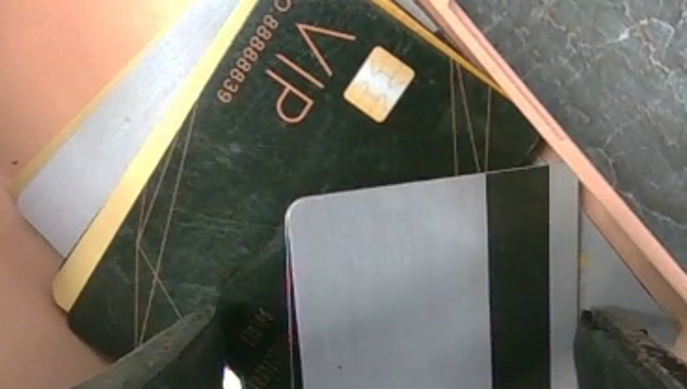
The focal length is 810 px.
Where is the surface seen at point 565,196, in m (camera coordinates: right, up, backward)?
(0.040, 0.000, -0.143)

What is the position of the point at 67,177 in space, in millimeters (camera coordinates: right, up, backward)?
(-54, 3, -164)

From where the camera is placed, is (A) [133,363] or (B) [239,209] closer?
(A) [133,363]

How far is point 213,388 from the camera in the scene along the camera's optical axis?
136mm

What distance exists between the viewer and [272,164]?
0.147 m

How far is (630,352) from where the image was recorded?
11.4 cm

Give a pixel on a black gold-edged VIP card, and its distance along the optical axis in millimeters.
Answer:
(255,160), 148 millimeters

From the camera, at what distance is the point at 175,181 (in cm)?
15.1

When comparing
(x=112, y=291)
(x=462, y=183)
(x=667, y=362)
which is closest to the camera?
(x=667, y=362)

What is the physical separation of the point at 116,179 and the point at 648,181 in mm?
103

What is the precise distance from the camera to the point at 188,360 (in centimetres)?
12.3

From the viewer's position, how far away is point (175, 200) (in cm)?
15.2

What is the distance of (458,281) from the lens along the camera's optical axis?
14.0 cm

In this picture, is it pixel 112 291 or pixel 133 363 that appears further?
pixel 112 291

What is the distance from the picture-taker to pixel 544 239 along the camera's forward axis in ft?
0.469

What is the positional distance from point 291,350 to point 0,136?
79 millimetres

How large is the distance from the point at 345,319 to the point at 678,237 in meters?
0.068

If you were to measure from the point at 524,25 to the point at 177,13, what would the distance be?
0.066 metres
